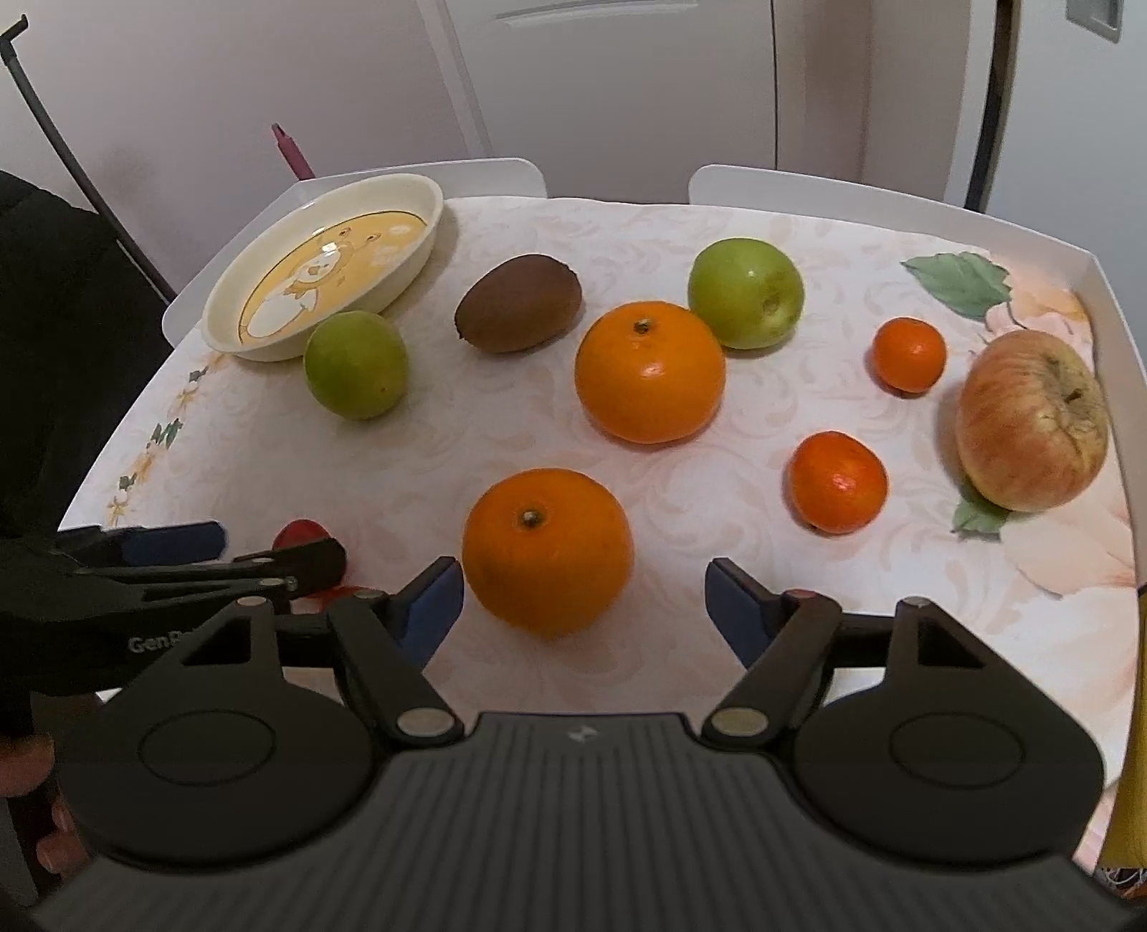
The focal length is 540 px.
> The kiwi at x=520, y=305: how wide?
about 6.5 cm
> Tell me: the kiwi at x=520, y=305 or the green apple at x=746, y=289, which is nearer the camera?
the green apple
